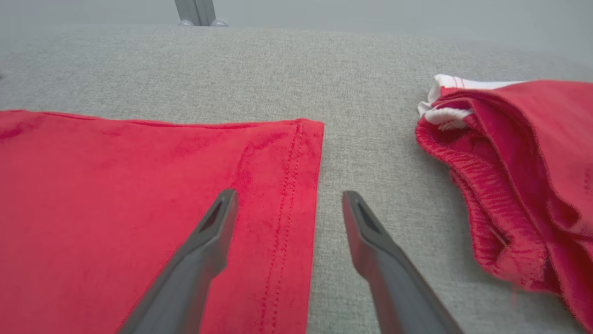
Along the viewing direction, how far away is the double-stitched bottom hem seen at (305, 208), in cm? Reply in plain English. From the lens, the double-stitched bottom hem seen at (305, 208) is about 13.4 centimeters away.
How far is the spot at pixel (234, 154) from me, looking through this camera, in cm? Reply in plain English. In this image, the depth of the spot at pixel (234, 154) is roughly 15.1 centimeters.
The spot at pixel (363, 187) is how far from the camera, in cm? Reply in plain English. The spot at pixel (363, 187) appears at a camera distance of 14.7 centimeters.
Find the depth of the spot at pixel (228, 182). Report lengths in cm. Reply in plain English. The estimated depth of the spot at pixel (228, 182) from the camera is 14.1 centimeters.
